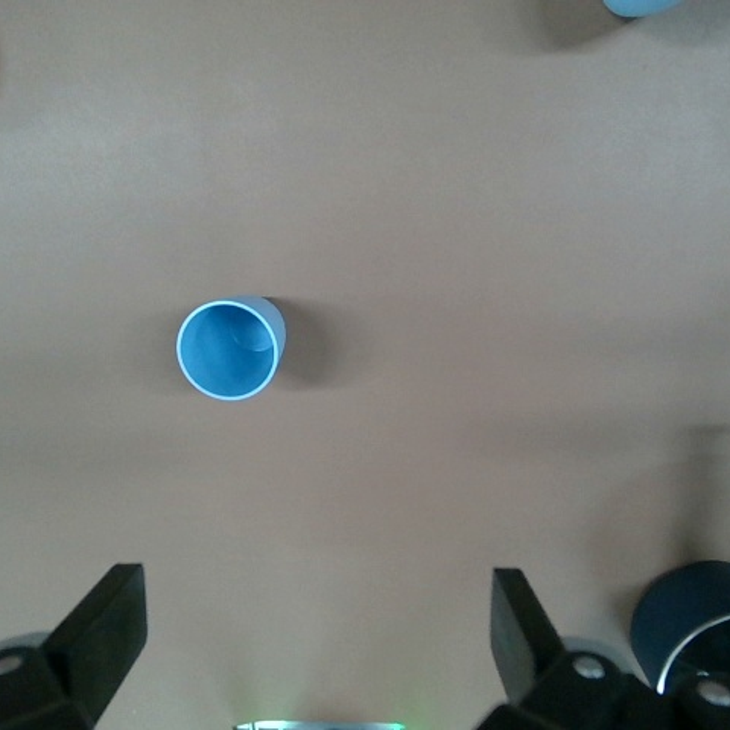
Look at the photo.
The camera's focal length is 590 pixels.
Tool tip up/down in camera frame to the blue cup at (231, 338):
up
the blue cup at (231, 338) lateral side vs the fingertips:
left
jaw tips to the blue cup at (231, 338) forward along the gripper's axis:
0.390m
